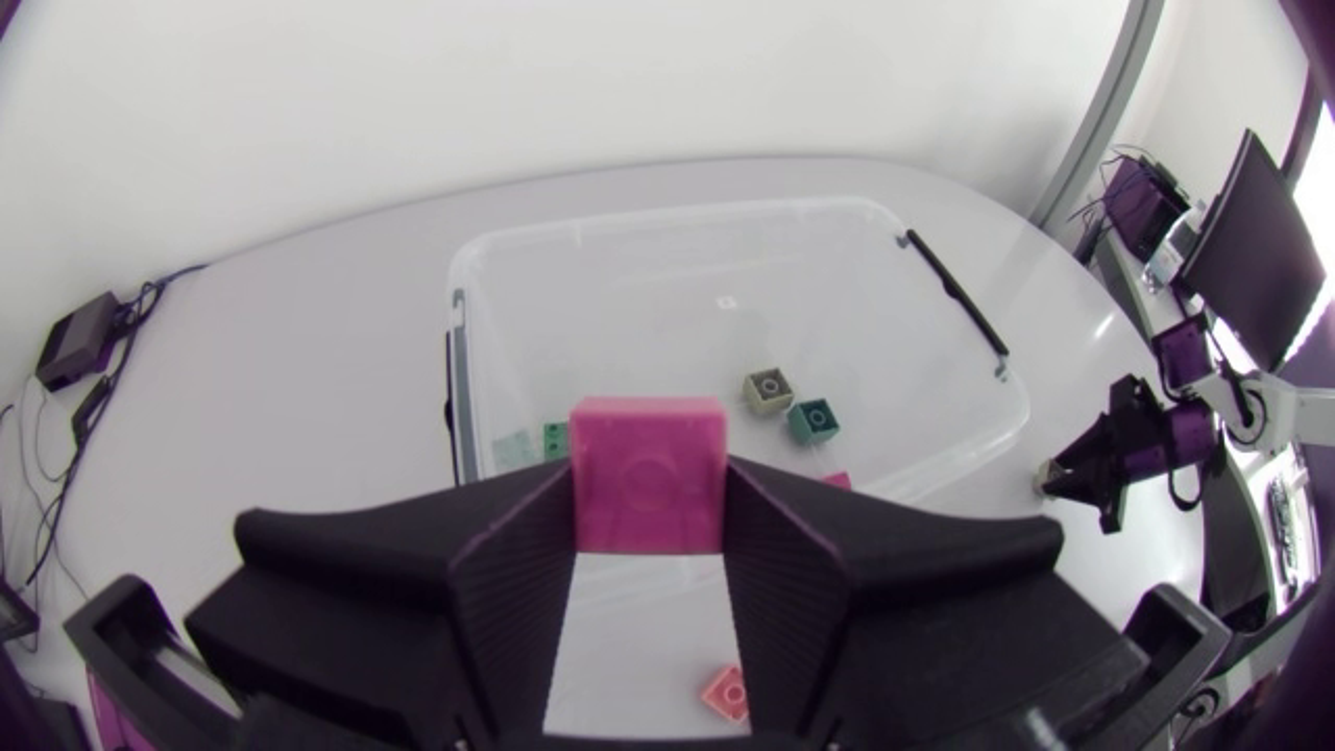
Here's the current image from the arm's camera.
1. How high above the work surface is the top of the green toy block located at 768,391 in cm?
2.7cm.
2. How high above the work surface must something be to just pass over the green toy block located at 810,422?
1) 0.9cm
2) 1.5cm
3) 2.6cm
3
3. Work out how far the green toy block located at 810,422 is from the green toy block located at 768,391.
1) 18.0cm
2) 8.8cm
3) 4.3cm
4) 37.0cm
3
